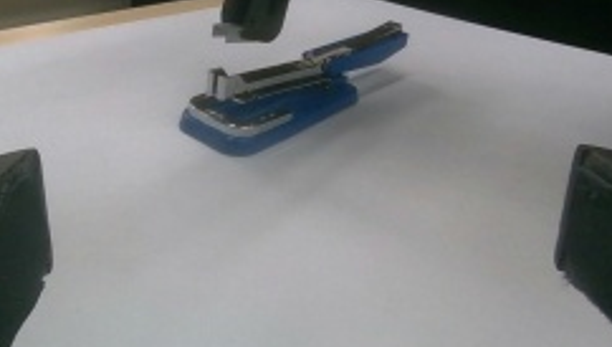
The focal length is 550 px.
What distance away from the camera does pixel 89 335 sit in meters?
0.19

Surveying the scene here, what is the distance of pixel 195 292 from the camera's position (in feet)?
0.71

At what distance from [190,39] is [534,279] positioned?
344mm

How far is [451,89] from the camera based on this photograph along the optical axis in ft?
1.50

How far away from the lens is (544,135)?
400 mm

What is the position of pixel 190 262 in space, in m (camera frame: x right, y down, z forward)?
(-0.049, 0.037, 0.231)

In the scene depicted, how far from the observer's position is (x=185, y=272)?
226mm

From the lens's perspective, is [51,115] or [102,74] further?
[102,74]

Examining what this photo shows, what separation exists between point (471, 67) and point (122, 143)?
1.117 ft

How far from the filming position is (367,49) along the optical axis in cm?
41.2

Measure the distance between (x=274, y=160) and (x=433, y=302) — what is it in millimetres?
122

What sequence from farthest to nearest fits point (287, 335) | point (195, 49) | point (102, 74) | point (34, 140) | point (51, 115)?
point (195, 49), point (102, 74), point (51, 115), point (34, 140), point (287, 335)

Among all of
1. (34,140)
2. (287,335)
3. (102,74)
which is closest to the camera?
(287,335)

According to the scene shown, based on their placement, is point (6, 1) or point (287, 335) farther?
point (6, 1)

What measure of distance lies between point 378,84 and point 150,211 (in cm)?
24.3

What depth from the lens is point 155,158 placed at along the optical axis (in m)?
0.30

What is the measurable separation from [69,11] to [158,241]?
1.62 m

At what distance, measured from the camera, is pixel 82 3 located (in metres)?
1.63

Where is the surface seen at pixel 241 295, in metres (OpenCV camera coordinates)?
(-0.026, 0.048, 0.220)

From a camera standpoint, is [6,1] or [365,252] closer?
[365,252]

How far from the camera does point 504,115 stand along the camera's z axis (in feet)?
1.39

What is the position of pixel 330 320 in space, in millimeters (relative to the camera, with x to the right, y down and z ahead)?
(8, 56, 216)

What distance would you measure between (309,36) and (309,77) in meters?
0.18
